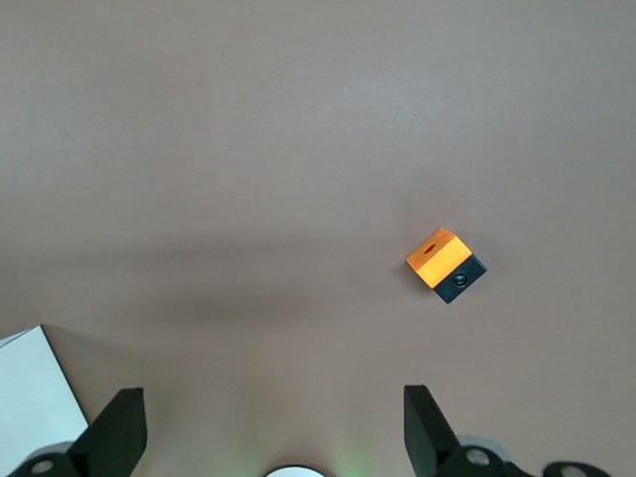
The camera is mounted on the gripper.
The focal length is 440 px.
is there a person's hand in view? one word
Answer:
No
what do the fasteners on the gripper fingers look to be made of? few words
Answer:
metal, by the look of it
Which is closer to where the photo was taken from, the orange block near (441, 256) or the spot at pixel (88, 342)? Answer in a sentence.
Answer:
The orange block near (441, 256) is closer.
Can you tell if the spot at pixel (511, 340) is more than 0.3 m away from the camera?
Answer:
yes
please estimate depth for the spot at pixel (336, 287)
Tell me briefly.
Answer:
About 0.672 m.
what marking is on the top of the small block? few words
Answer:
a small dark round hole
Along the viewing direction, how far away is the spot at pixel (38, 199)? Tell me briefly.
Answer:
0.649 m, roughly.
